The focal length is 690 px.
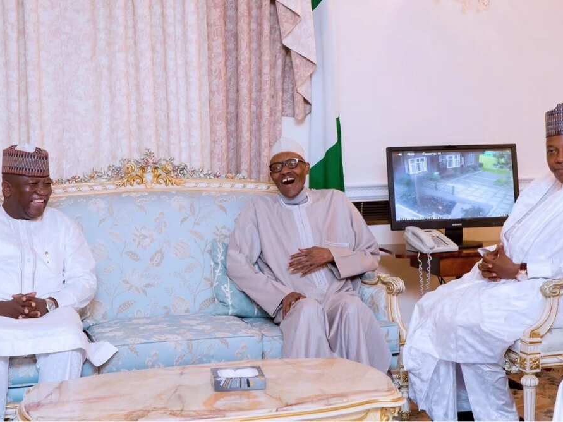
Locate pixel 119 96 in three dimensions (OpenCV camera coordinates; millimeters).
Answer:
(-1012, -714, 4330)

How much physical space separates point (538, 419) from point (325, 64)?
262cm

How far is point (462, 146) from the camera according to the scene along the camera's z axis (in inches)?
188

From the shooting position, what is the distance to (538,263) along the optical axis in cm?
338

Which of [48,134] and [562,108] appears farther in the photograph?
[48,134]

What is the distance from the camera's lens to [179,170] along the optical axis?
4.18 metres

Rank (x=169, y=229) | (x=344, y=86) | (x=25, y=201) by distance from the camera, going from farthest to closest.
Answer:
(x=344, y=86) → (x=169, y=229) → (x=25, y=201)

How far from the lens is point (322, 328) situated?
3429 millimetres

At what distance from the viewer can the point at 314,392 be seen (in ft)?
7.61

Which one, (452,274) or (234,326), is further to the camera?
(452,274)

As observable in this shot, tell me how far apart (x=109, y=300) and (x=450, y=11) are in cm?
335

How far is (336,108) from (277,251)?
132 cm

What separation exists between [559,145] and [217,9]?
230 cm

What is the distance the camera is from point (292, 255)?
392cm

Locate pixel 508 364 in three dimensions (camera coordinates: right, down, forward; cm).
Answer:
(110, 74, 335)

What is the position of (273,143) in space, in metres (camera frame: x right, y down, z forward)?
(-0.06, -0.46, 4.67)

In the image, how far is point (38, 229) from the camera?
11.4 feet

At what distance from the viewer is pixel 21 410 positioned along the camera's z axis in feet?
7.20

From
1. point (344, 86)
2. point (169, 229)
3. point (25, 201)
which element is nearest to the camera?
point (25, 201)

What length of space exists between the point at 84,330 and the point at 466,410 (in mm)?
2056

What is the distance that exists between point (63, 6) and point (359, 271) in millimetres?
2423

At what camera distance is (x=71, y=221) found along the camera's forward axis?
11.9ft

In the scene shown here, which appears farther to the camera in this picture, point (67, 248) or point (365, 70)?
point (365, 70)
